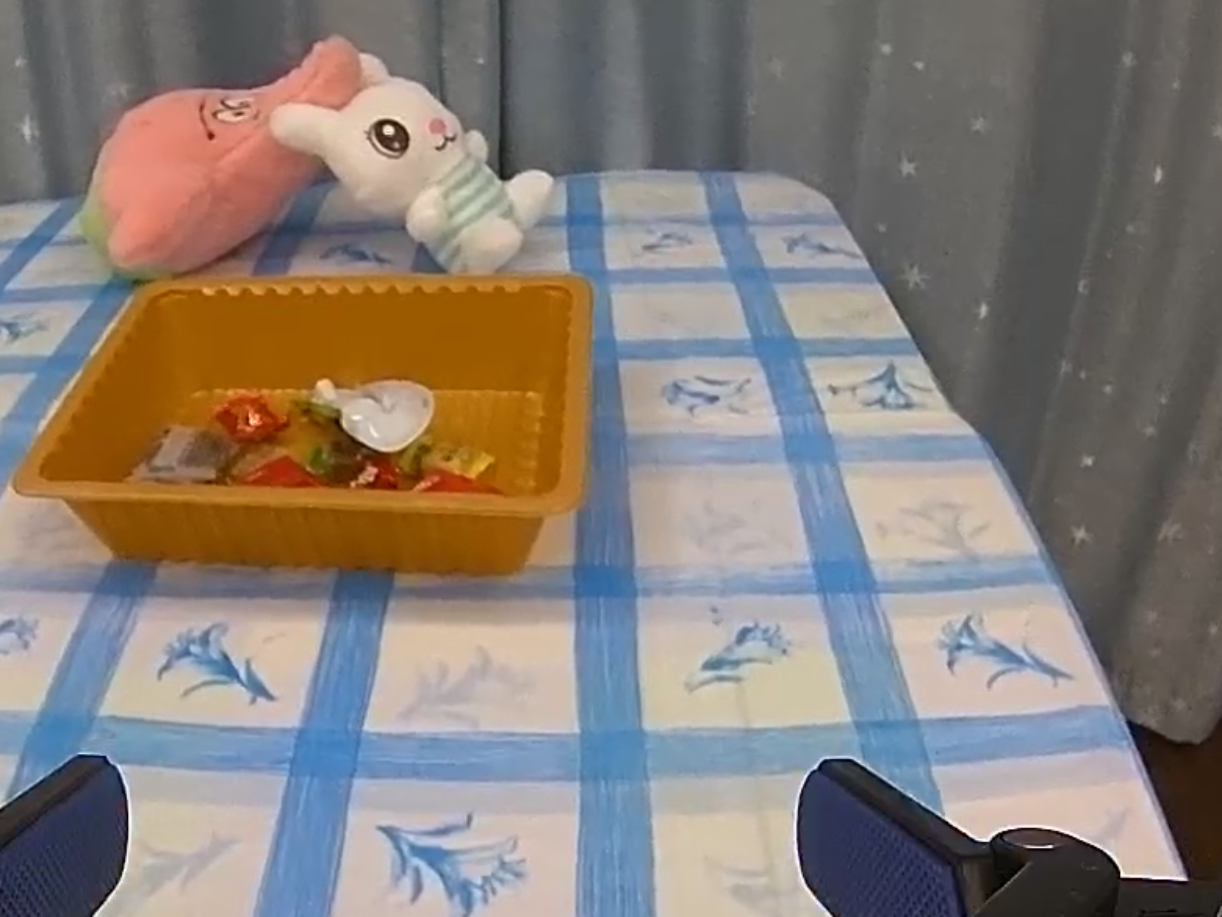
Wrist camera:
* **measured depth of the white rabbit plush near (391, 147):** 76 centimeters
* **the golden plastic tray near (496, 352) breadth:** 27 centimeters
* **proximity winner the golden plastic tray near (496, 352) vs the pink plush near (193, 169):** the golden plastic tray
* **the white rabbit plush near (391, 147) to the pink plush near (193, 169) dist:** 14 centimeters
